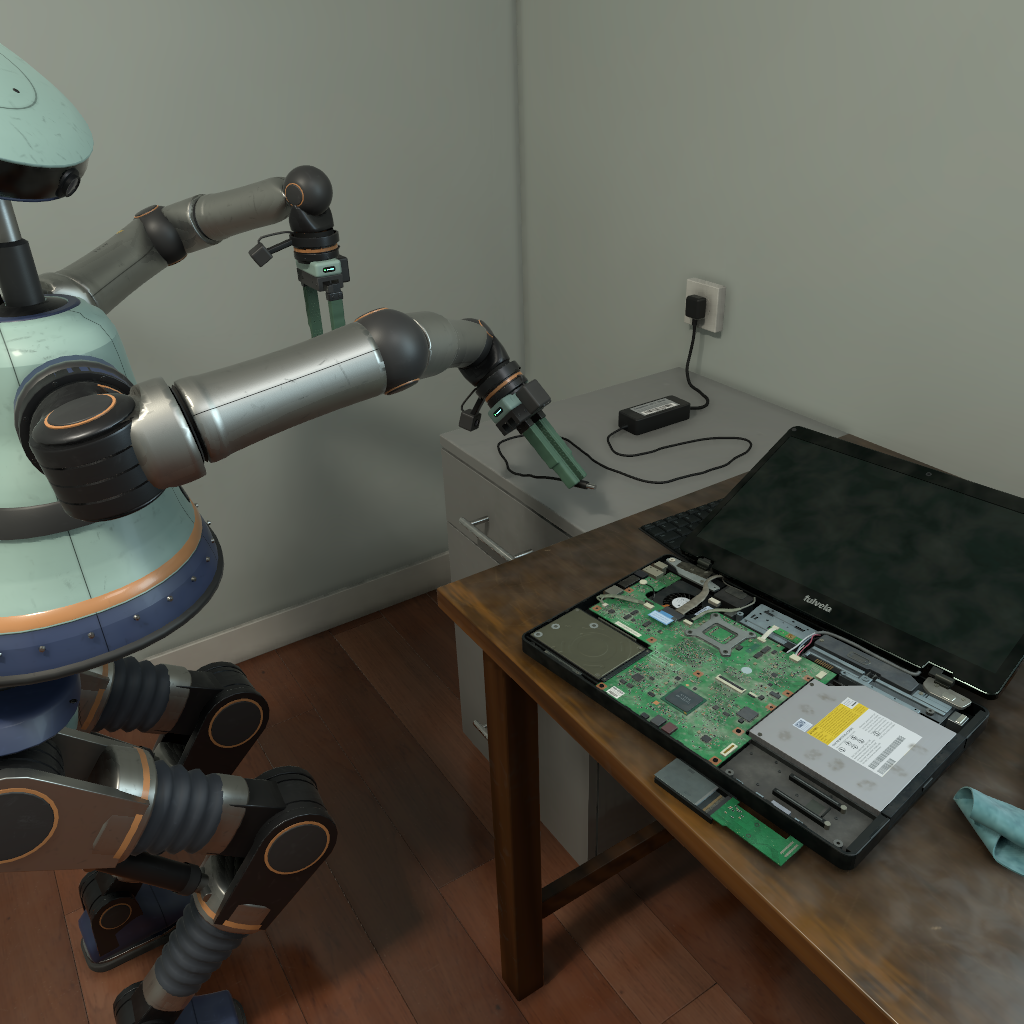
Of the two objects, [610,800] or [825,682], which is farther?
[610,800]

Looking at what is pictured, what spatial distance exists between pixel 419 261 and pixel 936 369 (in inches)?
44.70

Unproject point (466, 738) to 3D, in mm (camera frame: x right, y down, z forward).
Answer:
(-97, 484, 1873)

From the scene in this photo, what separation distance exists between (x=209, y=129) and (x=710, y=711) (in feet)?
4.685

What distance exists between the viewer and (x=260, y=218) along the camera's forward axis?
125.0 centimetres

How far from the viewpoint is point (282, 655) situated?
214.2 cm

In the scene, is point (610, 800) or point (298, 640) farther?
point (298, 640)

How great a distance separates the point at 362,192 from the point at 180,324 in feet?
1.530

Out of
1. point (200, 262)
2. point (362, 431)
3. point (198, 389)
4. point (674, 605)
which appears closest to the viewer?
point (198, 389)

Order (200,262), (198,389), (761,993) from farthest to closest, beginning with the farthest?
(200,262) → (761,993) → (198,389)

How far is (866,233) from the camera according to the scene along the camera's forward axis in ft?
4.341

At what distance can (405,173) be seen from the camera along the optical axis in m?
1.876

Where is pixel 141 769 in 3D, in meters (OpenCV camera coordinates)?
(-0.444, 0.309, 1.052)

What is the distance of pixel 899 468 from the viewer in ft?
3.340

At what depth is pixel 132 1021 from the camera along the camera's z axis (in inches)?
47.91

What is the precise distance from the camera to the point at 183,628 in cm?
201.4

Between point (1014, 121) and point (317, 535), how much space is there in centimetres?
159.2

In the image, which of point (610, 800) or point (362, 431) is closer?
point (610, 800)

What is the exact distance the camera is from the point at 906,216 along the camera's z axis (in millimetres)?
1261

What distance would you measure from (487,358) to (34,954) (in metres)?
1.247

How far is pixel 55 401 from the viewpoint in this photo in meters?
0.800

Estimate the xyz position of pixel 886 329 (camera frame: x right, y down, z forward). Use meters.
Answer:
(0.573, -0.279, 1.342)

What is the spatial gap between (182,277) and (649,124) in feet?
3.088
